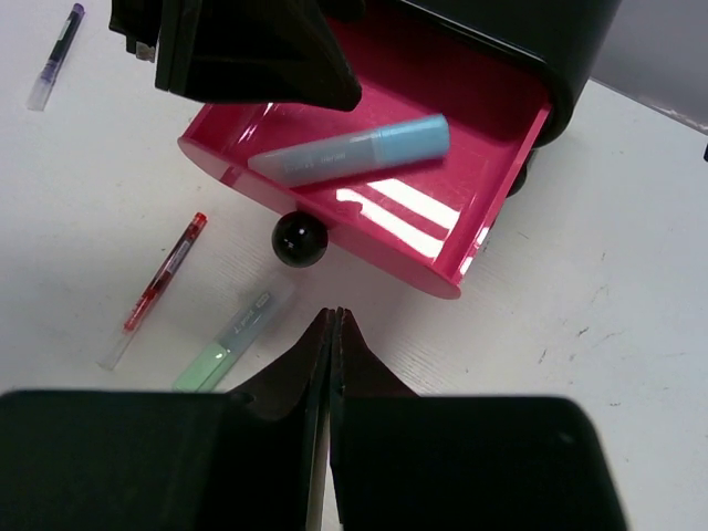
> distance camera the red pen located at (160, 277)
34.6 centimeters
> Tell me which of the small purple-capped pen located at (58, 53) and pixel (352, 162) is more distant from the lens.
the small purple-capped pen located at (58, 53)
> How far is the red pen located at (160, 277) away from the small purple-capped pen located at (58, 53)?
28.1 centimeters
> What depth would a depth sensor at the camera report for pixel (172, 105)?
42.5 centimeters
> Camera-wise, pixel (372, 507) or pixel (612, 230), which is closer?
pixel (372, 507)
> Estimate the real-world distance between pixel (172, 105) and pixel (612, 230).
44.2 centimeters
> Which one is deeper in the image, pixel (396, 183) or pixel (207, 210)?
pixel (207, 210)
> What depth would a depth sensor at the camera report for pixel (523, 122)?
25.7 centimeters
